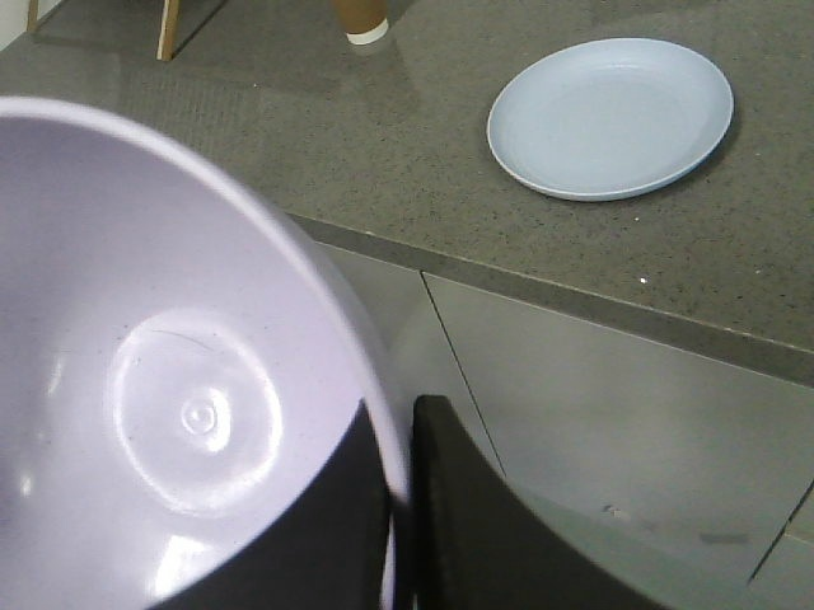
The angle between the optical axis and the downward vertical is 39°.
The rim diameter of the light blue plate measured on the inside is 207 mm.
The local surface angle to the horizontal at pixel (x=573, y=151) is 1°.
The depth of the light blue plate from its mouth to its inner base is 22 mm.
